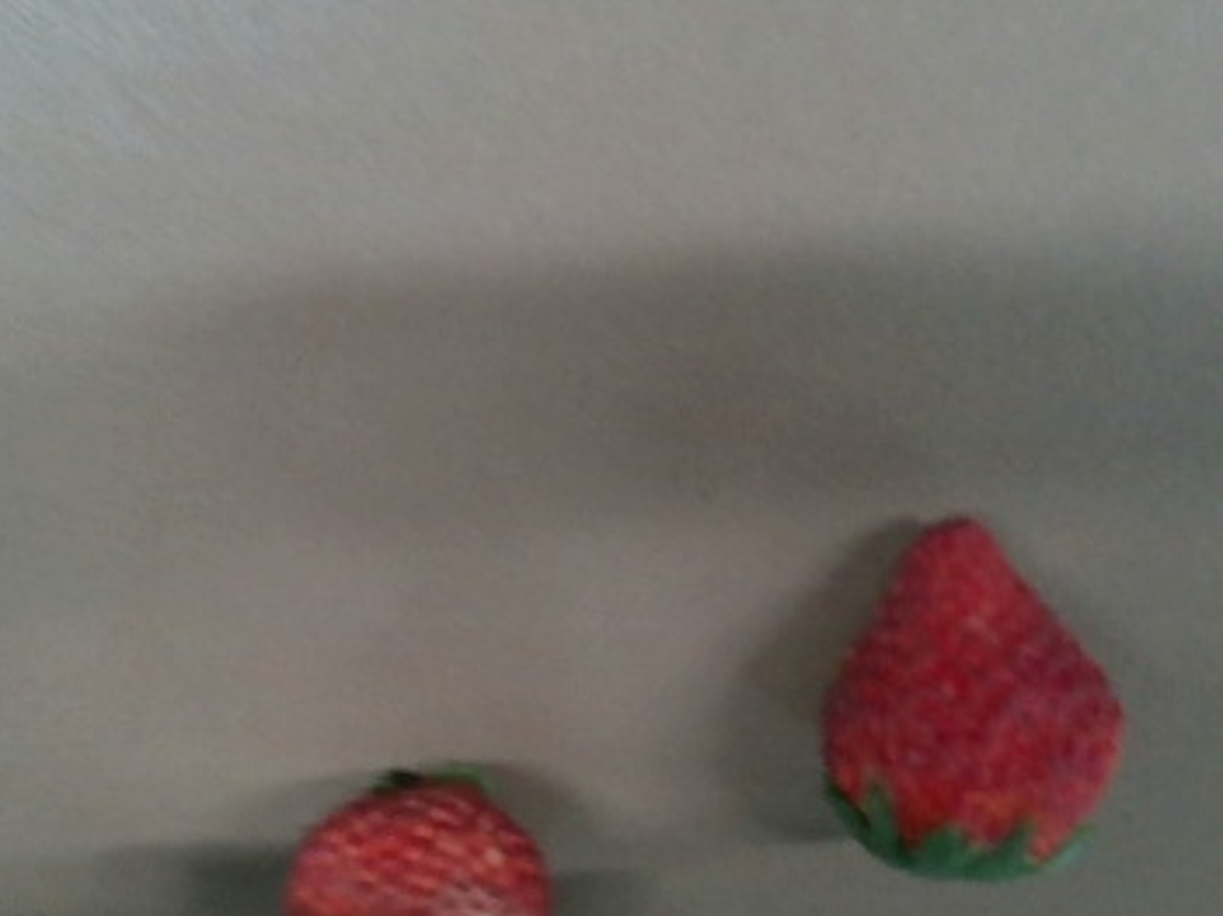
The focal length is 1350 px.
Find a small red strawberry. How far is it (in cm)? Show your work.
Location: (973, 722)
Edges: (898, 861), (1044, 604)
Size in the image = √((1044 - 898)² + (861 - 604)²) = 296 px
Actual size ≈ 3.2 cm
Distance = focal length · actual size / size in the image = 1350 · 3.2 / 296 = 14.6 cm
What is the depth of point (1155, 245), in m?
0.152
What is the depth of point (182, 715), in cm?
16.8
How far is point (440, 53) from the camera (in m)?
0.148
